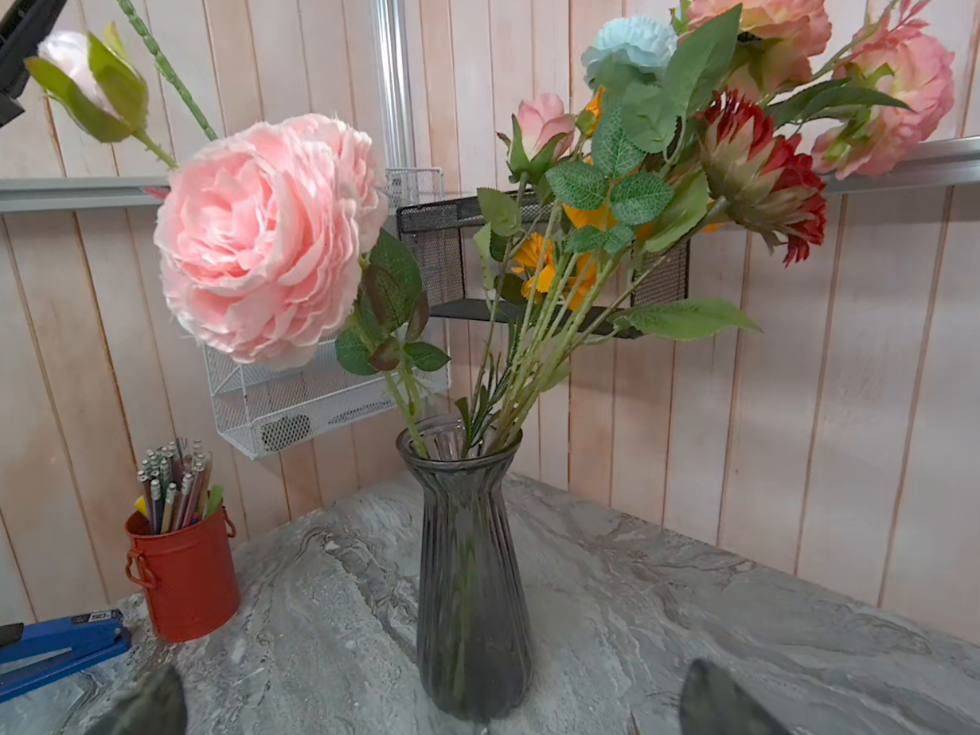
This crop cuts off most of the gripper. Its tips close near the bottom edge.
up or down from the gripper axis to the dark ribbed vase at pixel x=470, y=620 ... down
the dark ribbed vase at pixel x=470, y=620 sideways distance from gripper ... right: 2.3 centimeters
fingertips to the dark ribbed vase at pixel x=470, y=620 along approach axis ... 23.1 centimeters
